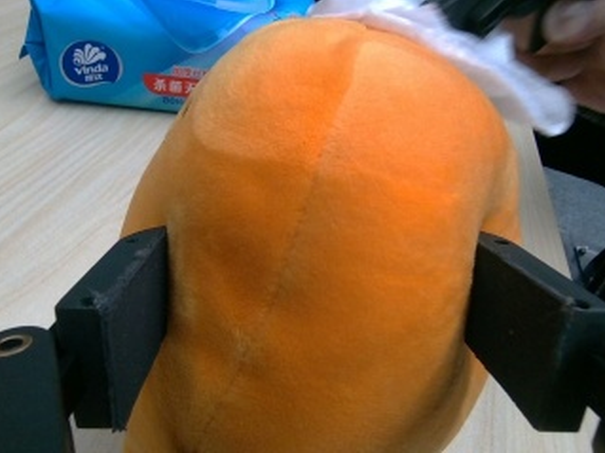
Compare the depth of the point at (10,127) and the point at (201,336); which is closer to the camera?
the point at (201,336)

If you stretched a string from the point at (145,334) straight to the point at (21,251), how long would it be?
148 mm

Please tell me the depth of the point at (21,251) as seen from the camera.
181 mm

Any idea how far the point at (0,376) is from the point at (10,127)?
242 mm

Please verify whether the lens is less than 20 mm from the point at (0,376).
no

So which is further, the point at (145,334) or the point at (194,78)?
the point at (194,78)

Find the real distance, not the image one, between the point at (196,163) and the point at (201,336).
33 mm

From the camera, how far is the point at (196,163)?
77 mm

